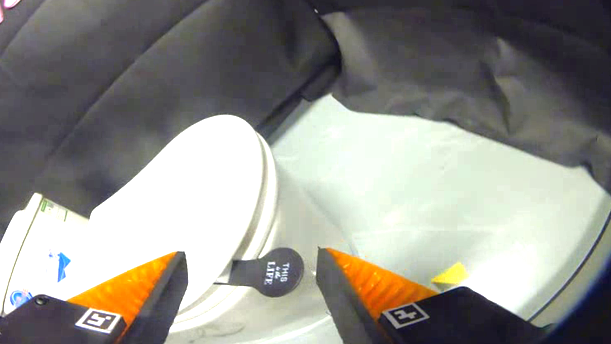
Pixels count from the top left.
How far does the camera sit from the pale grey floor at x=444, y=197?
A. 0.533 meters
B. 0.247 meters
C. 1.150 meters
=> A. 0.533 meters
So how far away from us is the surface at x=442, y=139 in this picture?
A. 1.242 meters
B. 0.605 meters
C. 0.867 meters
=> B. 0.605 meters
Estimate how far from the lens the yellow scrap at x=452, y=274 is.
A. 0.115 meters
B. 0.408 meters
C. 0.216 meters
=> B. 0.408 meters
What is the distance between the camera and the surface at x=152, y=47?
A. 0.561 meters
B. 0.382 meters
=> A. 0.561 meters
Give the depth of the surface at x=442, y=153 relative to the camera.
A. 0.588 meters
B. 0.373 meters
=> A. 0.588 meters
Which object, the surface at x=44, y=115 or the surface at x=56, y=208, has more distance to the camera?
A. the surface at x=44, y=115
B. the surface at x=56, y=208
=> A. the surface at x=44, y=115
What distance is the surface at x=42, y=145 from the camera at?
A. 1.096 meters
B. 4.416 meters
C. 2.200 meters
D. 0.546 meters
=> D. 0.546 meters
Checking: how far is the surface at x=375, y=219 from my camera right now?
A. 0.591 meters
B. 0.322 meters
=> A. 0.591 meters
